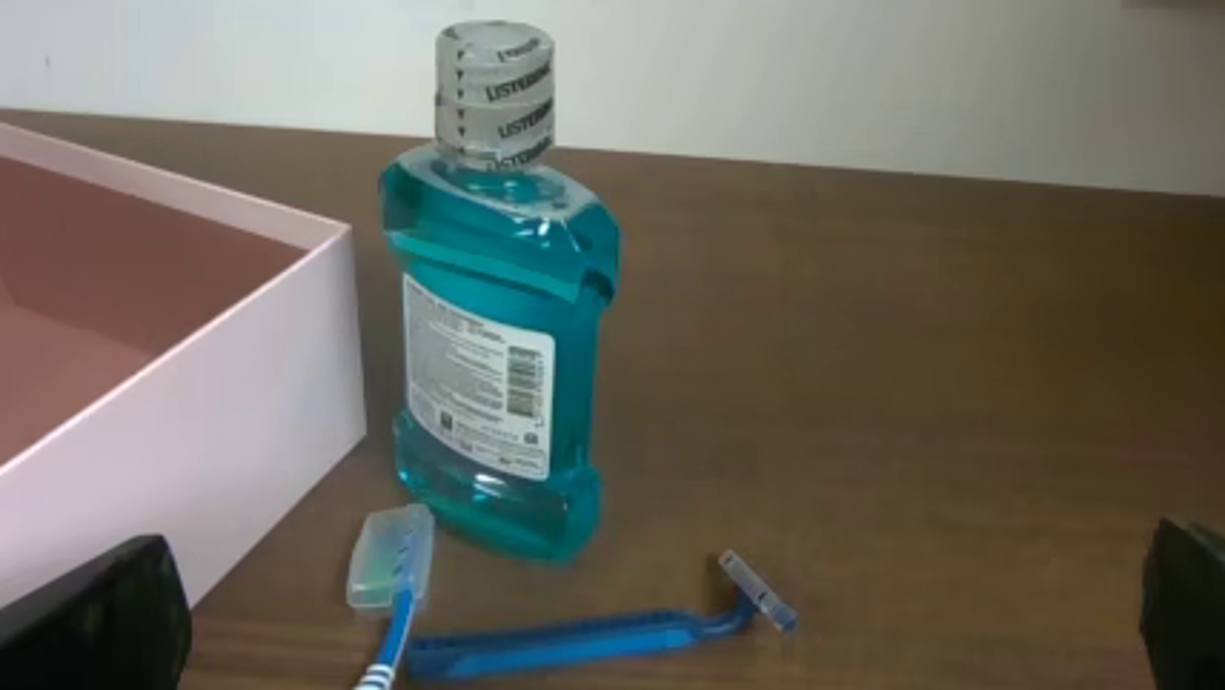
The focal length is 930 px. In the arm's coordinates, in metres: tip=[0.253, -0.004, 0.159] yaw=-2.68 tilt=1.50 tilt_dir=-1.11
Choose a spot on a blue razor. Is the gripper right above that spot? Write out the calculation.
Blue razor: pixel (450, 659)
Going straight down, the gripper lands: below the image
Gap right in the image ≈ -0.040 m
Gap up in the image ≈ 0.111 m
Image right, in the arm's axes = (cos(yaw), sin(yaw)) = (cos(-2.68), sin(-2.68)) = (-0.895, -0.445)
Image up, in the arm's axes = (-sin(yaw), cos(yaw)) = (0.445, -0.895)
Move = gap right * image right + gap up * image up = -0.040 * (-0.895, -0.445) + 0.111 * (0.445, -0.895) = (0.085, -0.082) m
Target = tip + move = (0.253, -0.004) + (0.085, -0.082) = (0.338, -0.086) m
Distance to move = sqrt(0.085^2 + (-0.082)^2) = 0.118 m
Lined up (within 0.02 m)? 0.118 >= 0.02, so no
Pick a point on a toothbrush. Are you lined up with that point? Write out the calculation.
Toothbrush: pixel (393, 554)
Going straight down, the gripper lands: below the image
Gap right in the image ≈ -0.065 m
Gap up in the image ≈ 0.148 m
Image right, in the arm's axes = (cos(yaw), sin(yaw)) = (cos(-2.68), sin(-2.68)) = (-0.895, -0.445)
Image up, in the arm's axes = (-sin(yaw), cos(yaw)) = (0.445, -0.895)
Move = gap right * image right + gap up * image up = -0.065 * (-0.895, -0.445) + 0.148 * (0.445, -0.895) = (0.124, -0.104) m
Target = tip + move = (0.253, -0.004) + (0.124, -0.104) = (0.377, -0.108) m
Distance to move = sqrt(0.124^2 + (-0.104)^2) = 0.162 m
Lined up (within 0.02 m)? 0.162 >= 0.02, so no
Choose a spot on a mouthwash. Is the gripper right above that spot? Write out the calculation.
Mouthwash: pixel (502, 233)
Going straight down, the gripper lands: below the image
Gap right in the image ≈ -0.033 m
Gap up in the image ≈ 0.157 m
Image right, in the arm's axes = (cos(yaw), sin(yaw)) = (cos(-2.68), sin(-2.68)) = (-0.895, -0.445)
Image up, in the arm's axes = (-sin(yaw), cos(yaw)) = (0.445, -0.895)
Move = gap right * image right + gap up * image up = -0.033 * (-0.895, -0.445) + 0.157 * (0.445, -0.895) = (0.099, -0.126) m
Target = tip + move = (0.253, -0.004) + (0.099, -0.126) = (0.352, -0.130) m
Distance to move = sqrt(0.099^2 + (-0.126)^2) = 0.160 m
Lined up (within 0.02 m)? 0.160 >= 0.02, so no
